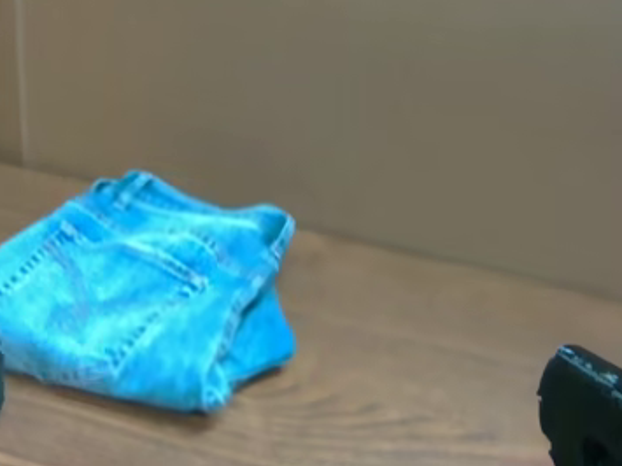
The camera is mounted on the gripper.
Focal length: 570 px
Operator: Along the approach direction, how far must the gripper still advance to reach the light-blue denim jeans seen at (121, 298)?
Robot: 270 mm forward.
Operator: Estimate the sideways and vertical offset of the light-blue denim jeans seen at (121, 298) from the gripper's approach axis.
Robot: To center the light-blue denim jeans seen at (121, 298) on the tool axis, the gripper moves 117 mm to the left and 206 mm down.
